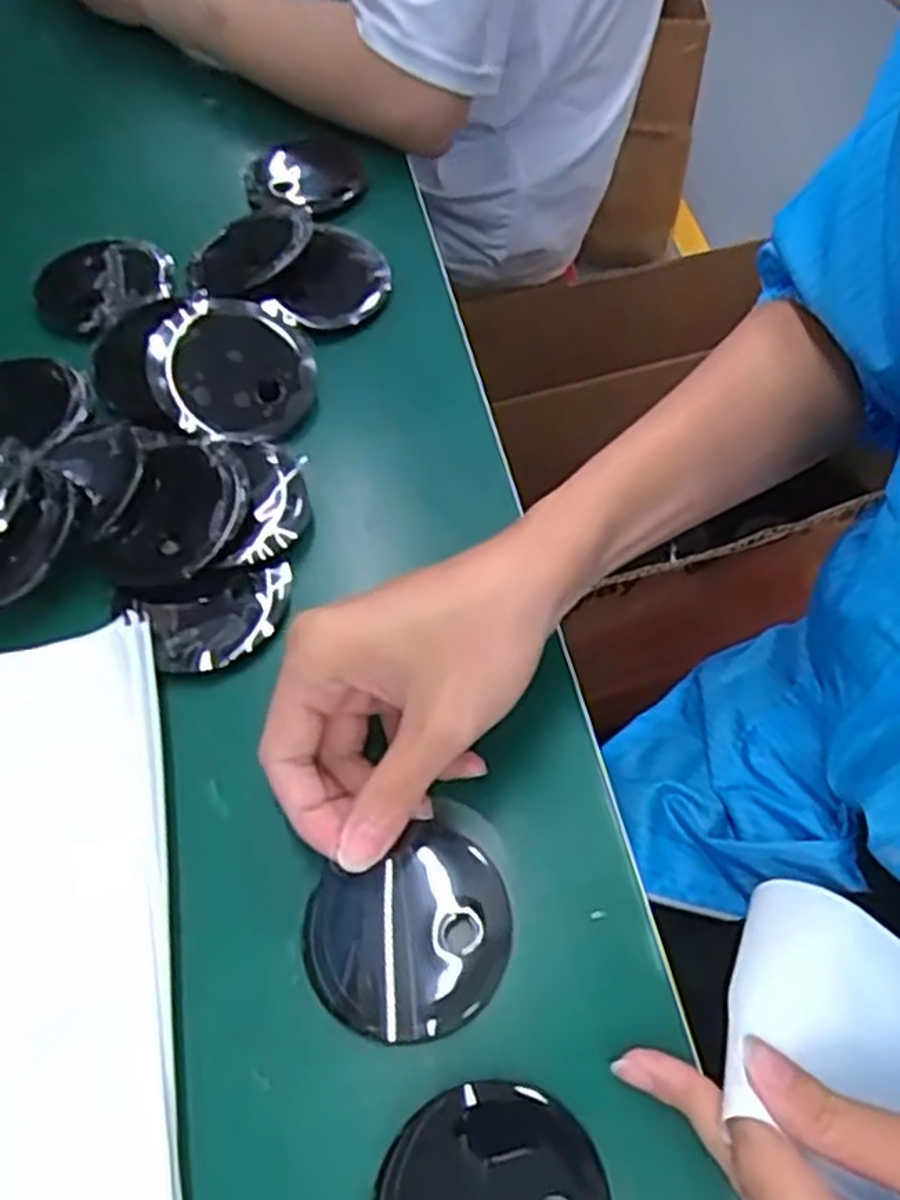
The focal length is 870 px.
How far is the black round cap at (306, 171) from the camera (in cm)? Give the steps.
Edge pixels: (245, 177), (366, 177)
Real size ≈ 8.1 cm
Size in pixels = 366 − 245 = 121 px
Depth = focal length × real size ÷ size in pixels = 870 × 8.1 ÷ 121 = 58.2 cm
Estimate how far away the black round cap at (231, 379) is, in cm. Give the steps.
Edge pixels: (147, 369), (317, 369)
Real size ≈ 9.1 cm
Size in pixels = 317 − 147 = 170 px
Depth = focal length × real size ÷ size in pixels = 870 × 9.1 ÷ 170 = 46.6 cm
